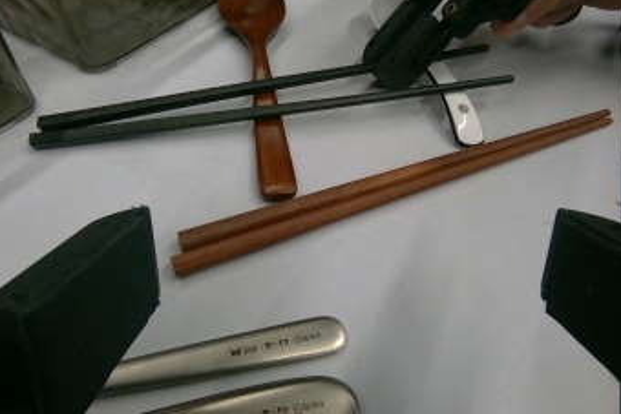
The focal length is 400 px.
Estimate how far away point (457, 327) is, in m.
0.144
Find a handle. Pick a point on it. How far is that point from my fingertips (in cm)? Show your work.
Where the fingertips would meet: at (348, 221), depth ~ 11.4 cm
Handle: at (309, 338), depth ~ 13.1 cm
Forward = object depth - fingertip depth = 13.1 - 11.4 = 1.7 cm
Right of the fingertips ~ -1.1 cm
Down from the fingertips ~ 4.0 cm
Total distance = sqrt(forward**2 + right**2 + down**2) = sqrt(1.7**2 + (-1.1)**2 + 4.0**2) = 4.5 cm
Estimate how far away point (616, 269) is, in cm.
6.5
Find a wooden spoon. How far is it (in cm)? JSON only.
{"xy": [251, 0], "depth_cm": 24.1}
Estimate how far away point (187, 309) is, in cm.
13.6
